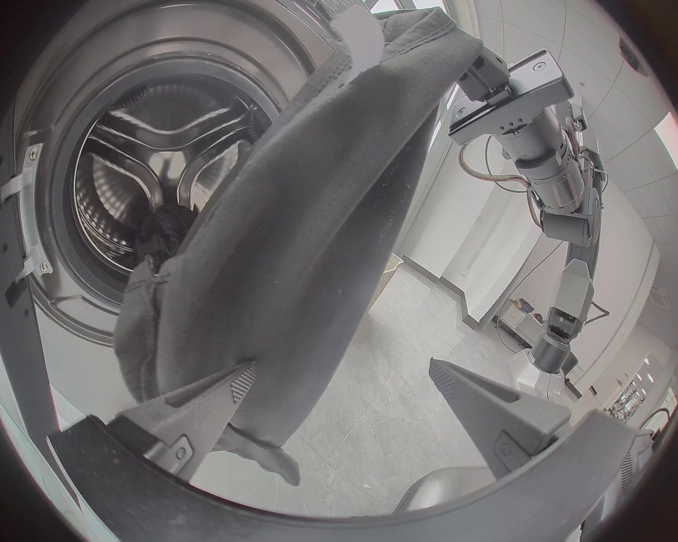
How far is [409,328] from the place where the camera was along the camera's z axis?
1.034 meters

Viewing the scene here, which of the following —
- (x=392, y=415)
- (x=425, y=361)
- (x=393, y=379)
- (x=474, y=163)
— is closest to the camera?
(x=392, y=415)

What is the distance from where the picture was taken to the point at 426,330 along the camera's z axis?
1.081 metres

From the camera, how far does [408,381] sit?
66.5cm

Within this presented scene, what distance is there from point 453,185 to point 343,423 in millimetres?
2473

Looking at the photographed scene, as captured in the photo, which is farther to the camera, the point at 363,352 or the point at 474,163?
the point at 474,163

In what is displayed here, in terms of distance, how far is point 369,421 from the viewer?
46.0 centimetres

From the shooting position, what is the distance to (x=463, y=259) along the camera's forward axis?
7.379 ft

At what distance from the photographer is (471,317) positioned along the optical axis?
1.516 metres

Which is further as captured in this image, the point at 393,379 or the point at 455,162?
the point at 455,162

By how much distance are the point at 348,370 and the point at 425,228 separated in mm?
2099

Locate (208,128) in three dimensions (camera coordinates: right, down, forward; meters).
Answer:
(-0.294, -0.322, 0.294)

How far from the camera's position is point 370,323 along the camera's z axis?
918 millimetres

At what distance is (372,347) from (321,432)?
0.434 meters

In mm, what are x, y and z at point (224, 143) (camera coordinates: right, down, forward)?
(-277, -312, 348)

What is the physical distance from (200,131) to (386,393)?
0.945 m

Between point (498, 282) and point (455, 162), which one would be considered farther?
point (455, 162)

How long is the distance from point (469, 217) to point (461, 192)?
0.320m

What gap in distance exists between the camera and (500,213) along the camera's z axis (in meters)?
1.849

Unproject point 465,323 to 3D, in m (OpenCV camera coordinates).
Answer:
(1.229, 0.509, 1.516)

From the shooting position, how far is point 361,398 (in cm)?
52.7

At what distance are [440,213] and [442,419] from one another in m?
2.163

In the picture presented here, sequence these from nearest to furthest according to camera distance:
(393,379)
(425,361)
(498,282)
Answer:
(393,379), (425,361), (498,282)
